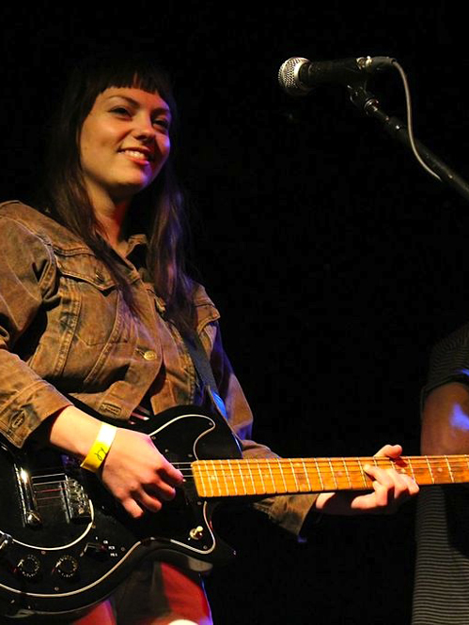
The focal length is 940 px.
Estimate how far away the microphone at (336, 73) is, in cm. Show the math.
Edges: (278, 70), (395, 69)
True span across the line of sight ≈ 27.8 cm
Span in the image = √((395 - 278)² + (70 - 69)²) = 117 px
Depth = focal length · true span / span in the image = 940 · 27.8 / 117 = 223.4 cm
